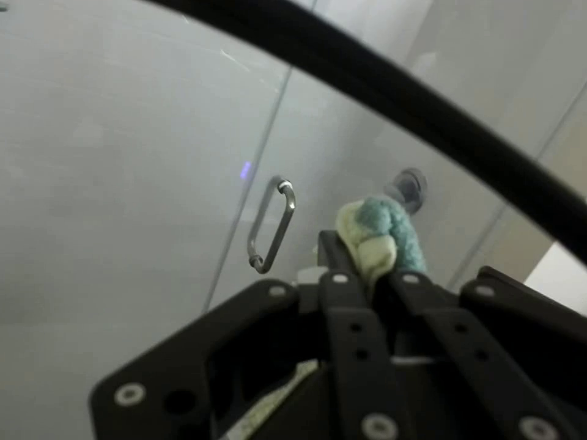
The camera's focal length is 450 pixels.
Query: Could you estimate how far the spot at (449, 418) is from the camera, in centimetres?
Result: The spot at (449, 418) lies at roughly 8.4 cm from the camera.
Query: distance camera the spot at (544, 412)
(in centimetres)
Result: The depth of the spot at (544, 412) is 7.6 cm.
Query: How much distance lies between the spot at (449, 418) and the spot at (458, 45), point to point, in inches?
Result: Measured in 3D, the distance from the spot at (449, 418) to the spot at (458, 45) is 65.0 in.
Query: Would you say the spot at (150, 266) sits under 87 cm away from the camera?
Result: No
